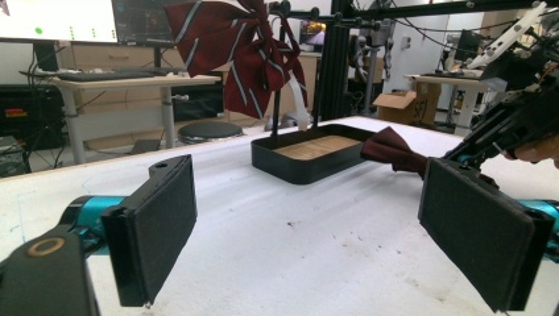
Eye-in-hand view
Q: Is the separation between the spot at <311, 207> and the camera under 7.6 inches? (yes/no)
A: No.
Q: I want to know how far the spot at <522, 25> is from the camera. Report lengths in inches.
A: 10.4 inches, roughly.
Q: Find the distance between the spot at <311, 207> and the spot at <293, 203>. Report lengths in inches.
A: approx 0.7 inches
